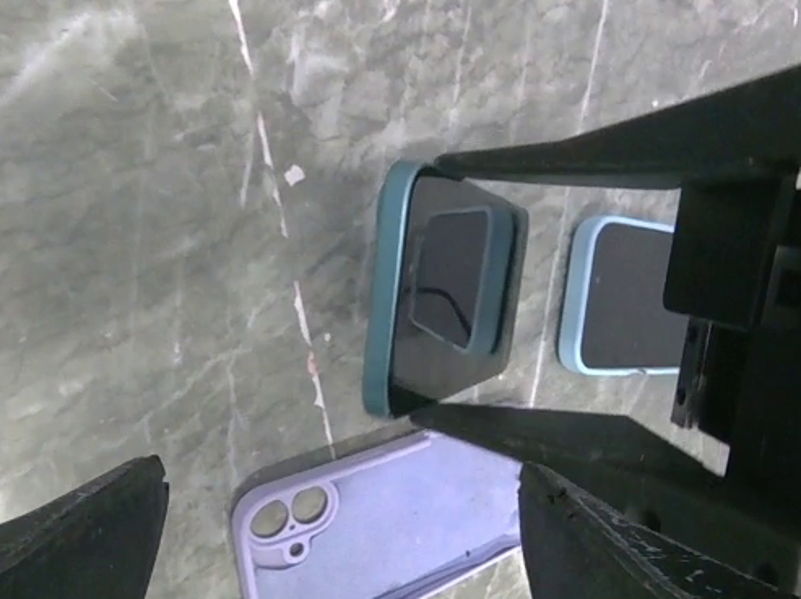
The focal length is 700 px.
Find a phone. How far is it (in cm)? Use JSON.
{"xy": [619, 328], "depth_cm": 34.4}
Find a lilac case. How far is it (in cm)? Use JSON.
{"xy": [413, 526], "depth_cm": 31.2}
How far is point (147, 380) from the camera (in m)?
0.24
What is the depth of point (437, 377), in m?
0.23
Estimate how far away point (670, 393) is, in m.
0.40
